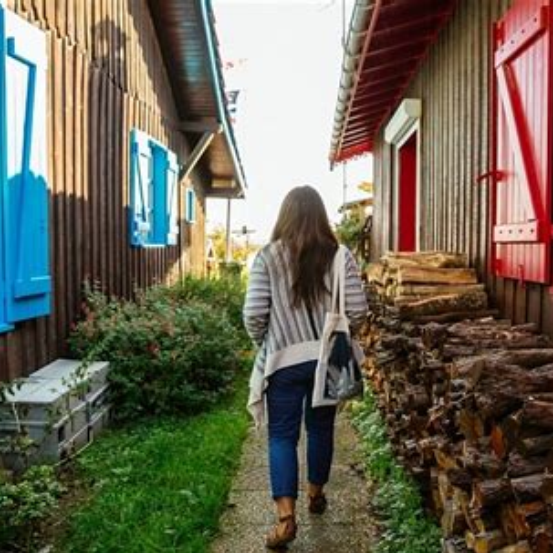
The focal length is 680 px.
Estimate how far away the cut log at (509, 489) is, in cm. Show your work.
Edge pixels: (472, 496), (541, 487)
Actual size ≈ 24.0 cm
Size in the image = sqrt((541 - 472)^2 + (496 - 487)^2) = 70 px
Distance from the camera = focal length * actual size / size in the image = 680 * 24.0 / 70 = 233.1 cm
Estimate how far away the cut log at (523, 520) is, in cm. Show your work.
Edge pixels: (500, 515), (546, 515)
Actual size ≈ 14.9 cm
Size in the image = 546 - 500 = 46 px
Distance from the camera = focal length * actual size / size in the image = 680 * 14.9 / 46 = 220.3 cm
